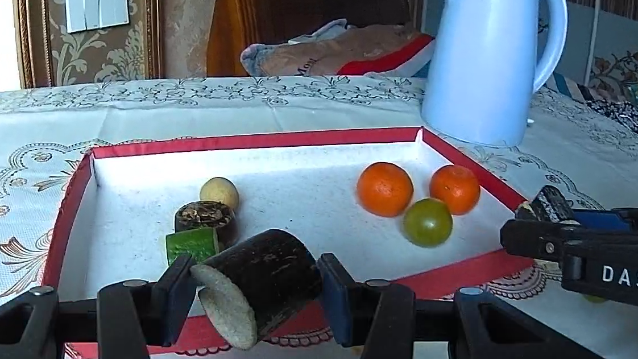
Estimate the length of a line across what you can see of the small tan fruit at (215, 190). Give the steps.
True span: about 2.8 cm
Opposite edges: (202, 185), (239, 199)
Apparent span = sqrt((239 - 202)^2 + (199 - 185)^2) = 40 px
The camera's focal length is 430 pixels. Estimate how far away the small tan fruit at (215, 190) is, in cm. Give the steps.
Depth = focal length * true span / apparent span = 430 * 2.8 / 40 = 30.1 cm
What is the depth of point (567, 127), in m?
0.548
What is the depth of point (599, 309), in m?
0.204
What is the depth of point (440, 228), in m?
0.262
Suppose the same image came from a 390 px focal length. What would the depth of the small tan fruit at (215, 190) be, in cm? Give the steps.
Depth = focal length * true span / apparent span = 390 * 2.8 / 40 = 27.3 cm
